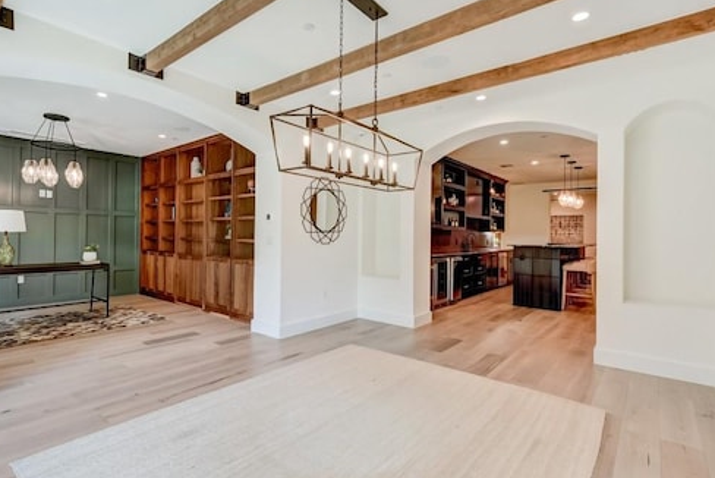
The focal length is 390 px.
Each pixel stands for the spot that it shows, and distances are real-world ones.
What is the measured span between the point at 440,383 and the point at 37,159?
25.0ft

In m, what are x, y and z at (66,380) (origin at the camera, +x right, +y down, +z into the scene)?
(-2.61, 1.26, 3.32)

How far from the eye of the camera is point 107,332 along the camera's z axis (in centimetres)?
494

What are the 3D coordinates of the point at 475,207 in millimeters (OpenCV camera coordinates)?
(2792, -772, 9448)

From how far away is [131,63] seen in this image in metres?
3.42

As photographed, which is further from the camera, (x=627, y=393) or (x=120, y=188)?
(x=120, y=188)

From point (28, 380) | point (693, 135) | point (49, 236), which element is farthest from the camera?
point (49, 236)

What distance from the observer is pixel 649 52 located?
3.47 m

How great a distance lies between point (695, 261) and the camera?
403cm

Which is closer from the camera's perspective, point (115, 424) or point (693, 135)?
point (115, 424)

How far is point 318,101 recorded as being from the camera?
15.8ft

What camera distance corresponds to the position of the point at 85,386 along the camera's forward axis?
10.5 feet

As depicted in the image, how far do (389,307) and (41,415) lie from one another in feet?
13.8

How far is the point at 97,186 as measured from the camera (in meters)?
7.32

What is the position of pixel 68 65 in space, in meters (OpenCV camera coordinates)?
(-2.44, -1.46, 3.05)

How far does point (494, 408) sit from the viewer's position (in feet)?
9.89

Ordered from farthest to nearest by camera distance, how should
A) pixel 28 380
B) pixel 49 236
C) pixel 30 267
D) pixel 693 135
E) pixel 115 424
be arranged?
1. pixel 49 236
2. pixel 30 267
3. pixel 693 135
4. pixel 28 380
5. pixel 115 424

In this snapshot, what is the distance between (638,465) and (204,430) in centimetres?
264

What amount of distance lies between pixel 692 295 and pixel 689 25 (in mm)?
2537

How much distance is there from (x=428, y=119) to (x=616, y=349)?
11.3 feet

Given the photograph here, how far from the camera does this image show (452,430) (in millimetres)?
2662

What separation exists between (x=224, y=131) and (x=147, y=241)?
447 centimetres
